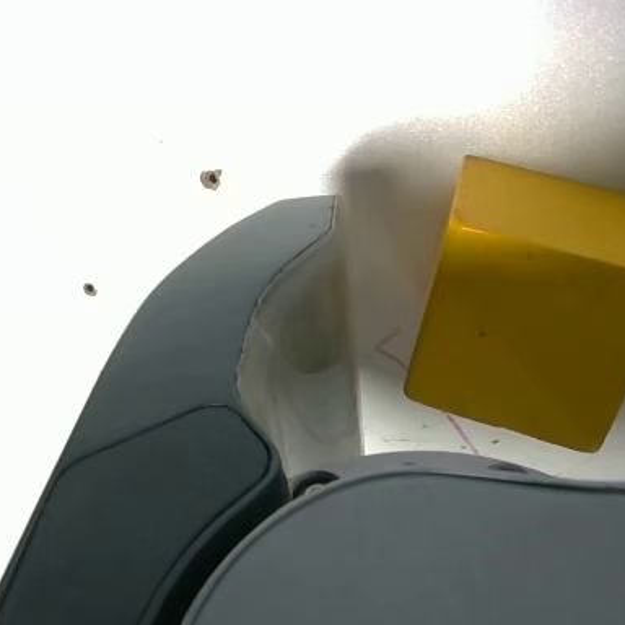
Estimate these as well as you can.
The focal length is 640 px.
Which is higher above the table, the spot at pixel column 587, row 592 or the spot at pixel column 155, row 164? The spot at pixel column 587, row 592.
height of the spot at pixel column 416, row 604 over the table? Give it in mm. 108 mm.
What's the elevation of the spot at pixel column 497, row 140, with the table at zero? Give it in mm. 0 mm.
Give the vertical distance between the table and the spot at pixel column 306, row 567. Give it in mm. 107 mm.
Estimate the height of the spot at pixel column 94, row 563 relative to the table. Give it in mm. 108 mm.
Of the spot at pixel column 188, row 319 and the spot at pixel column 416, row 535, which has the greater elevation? The spot at pixel column 416, row 535.
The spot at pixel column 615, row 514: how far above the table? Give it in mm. 97 mm.
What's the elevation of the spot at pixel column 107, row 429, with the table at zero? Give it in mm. 94 mm.
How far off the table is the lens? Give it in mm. 142 mm.
